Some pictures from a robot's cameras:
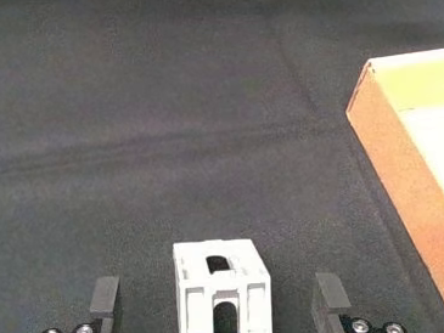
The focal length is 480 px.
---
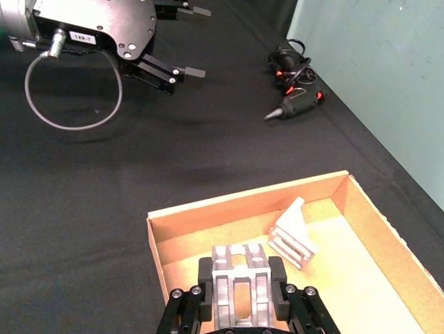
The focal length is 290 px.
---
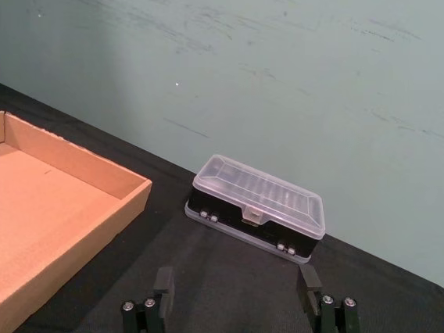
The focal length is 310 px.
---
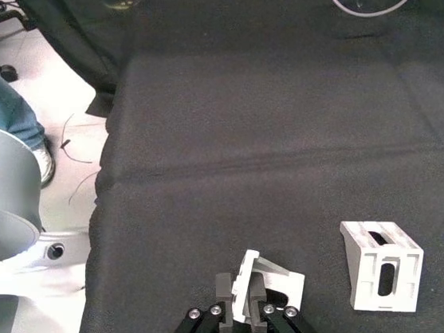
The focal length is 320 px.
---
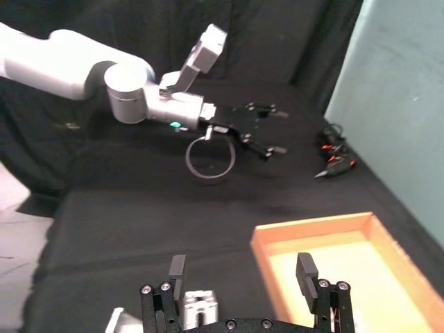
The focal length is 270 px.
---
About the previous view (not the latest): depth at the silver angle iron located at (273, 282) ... 15.6 cm
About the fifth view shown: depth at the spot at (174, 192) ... 46.1 cm
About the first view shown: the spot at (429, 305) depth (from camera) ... 21.3 cm
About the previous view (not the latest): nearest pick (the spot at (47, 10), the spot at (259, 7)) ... the spot at (259, 7)
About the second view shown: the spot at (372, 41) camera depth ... 69.5 cm
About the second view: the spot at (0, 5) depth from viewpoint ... 21.9 cm
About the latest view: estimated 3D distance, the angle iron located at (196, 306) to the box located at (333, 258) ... 22.5 cm
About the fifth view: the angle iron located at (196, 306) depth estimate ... 29.9 cm
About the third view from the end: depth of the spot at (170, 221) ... 33.9 cm
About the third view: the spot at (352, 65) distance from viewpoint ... 57.3 cm
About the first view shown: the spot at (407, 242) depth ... 22.8 cm
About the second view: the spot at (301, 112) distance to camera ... 40.4 cm
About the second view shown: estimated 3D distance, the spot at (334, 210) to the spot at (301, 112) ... 15.8 cm
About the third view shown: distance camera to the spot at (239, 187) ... 35.6 cm
